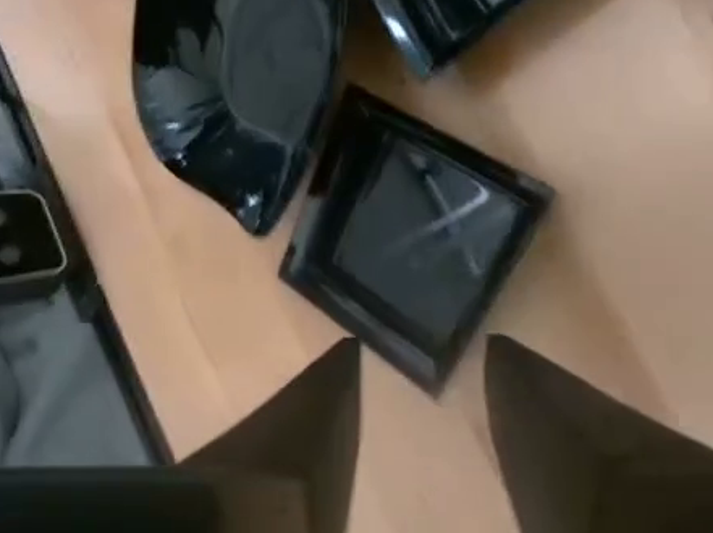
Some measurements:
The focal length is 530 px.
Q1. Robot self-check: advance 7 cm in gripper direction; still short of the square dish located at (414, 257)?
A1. No

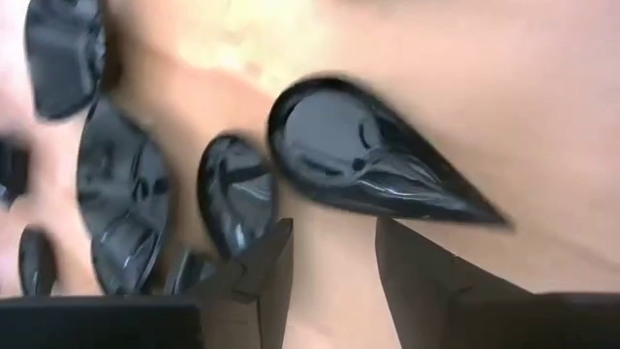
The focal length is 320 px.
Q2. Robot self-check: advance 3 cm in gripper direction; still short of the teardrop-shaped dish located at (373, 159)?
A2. No

